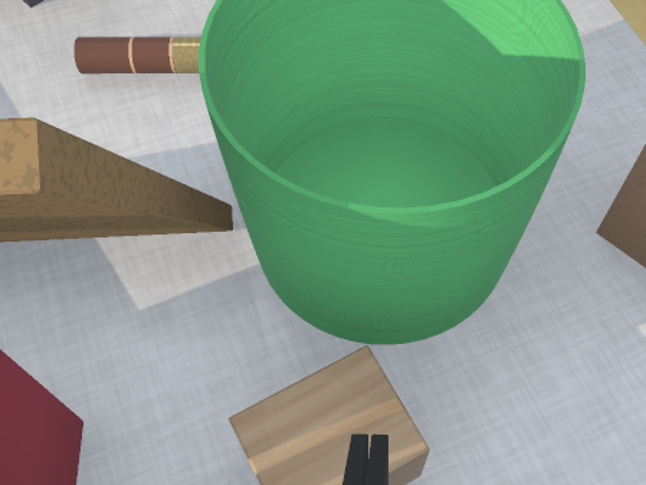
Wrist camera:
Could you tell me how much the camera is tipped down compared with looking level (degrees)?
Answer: 61
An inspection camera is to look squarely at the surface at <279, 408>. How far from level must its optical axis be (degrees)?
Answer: 90
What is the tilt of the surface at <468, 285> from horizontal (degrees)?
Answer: 87
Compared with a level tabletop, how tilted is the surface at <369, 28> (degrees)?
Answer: 88
